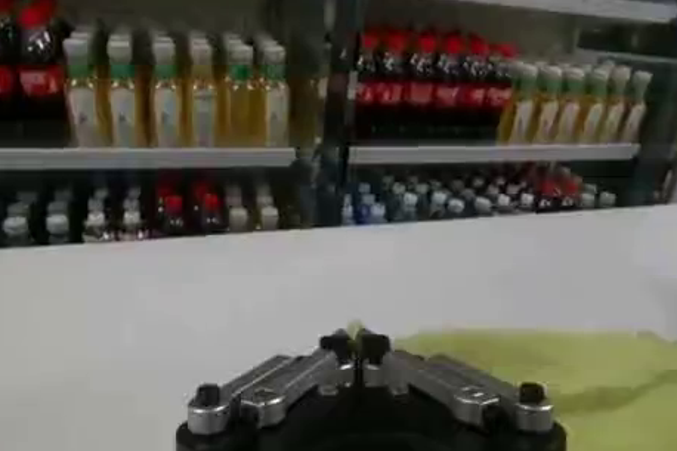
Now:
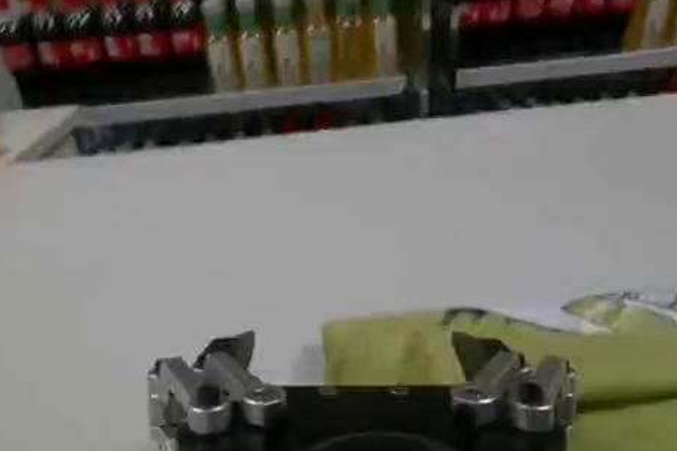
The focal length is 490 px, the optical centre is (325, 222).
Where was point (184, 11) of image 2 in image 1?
[40, 46]
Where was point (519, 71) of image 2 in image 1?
[407, 154]
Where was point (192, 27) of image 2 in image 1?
[50, 67]
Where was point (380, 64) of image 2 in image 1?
[270, 133]
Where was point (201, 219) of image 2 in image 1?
[40, 399]
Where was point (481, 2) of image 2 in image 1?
[374, 82]
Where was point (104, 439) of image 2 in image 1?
out of view
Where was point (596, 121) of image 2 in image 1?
[505, 244]
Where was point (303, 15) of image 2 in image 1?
[188, 70]
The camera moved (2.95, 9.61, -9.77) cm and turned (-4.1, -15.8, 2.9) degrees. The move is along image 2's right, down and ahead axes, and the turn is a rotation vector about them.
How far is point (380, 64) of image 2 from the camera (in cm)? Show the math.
Same point in image 1: (270, 133)
Lens distortion: small
Corrected for the turn = (270, 133) rotated by (4.1, 15.8, -2.9) degrees = (401, 95)
Disparity in y = 95 − 64 = 31 px
Pixels from centre = 95 − 222 = -127 px
Depth = (focal length × move down − pixels from centre × move ahead) / disparity = (490 × 9.61 − (-127) × (-9.77)) / 31 = (4708.9 − 1240.79) / 31 = 3468.11 / 31 = 111.9 cm
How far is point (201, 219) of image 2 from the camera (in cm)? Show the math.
Same point in image 1: (40, 399)
Lens distortion: small
Corrected for the turn = (40, 399) rotated by (4.1, 15.8, -2.9) degrees = (210, 353)
Disparity in y = 353 − 219 = 134 px
Pixels from centre = 353 − 222 = 131 px
Depth = (focal length × move down − pixels from centre × move ahead) / disparity = (490 × 9.61 − 131 × (-9.77)) / 134 = (4708.9 − (-1279.87)) / 134 = 5988.77 / 134 = 44.7 cm
